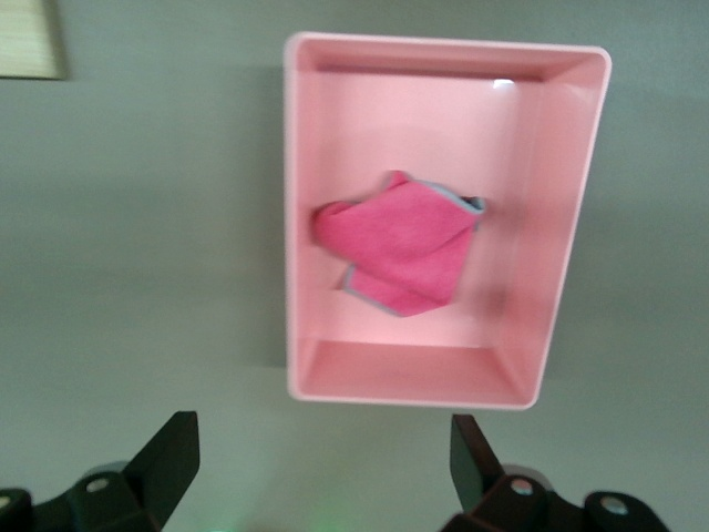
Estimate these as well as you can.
Measured from the camera, the farther of the cloth and the bin is the cloth.
